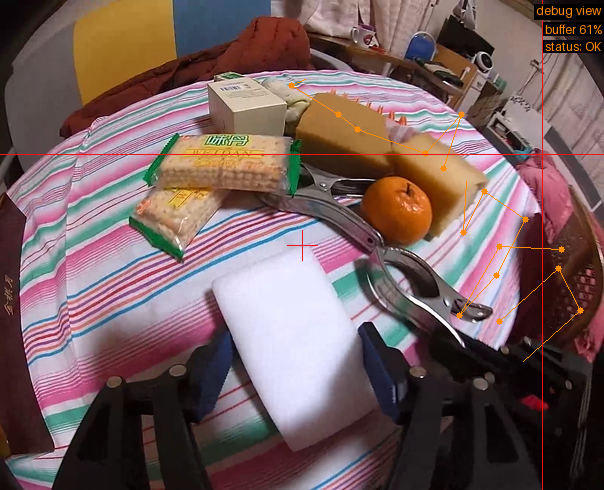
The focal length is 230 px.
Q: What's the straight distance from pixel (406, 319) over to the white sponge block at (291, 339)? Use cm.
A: 8.3cm.
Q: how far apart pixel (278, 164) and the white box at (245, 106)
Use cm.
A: 7.5cm.
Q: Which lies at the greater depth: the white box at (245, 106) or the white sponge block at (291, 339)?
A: The white box.
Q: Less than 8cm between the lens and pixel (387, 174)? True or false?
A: False.
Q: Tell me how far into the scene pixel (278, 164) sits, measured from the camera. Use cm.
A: 13.9cm.
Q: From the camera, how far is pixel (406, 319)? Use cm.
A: 13.8cm.
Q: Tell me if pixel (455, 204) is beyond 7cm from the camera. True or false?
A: True.
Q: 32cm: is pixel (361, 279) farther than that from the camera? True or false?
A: False.
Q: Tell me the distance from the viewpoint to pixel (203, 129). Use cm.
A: 21.2cm.
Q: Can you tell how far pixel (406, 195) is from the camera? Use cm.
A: 13.2cm.
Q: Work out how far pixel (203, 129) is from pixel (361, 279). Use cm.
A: 22.6cm.
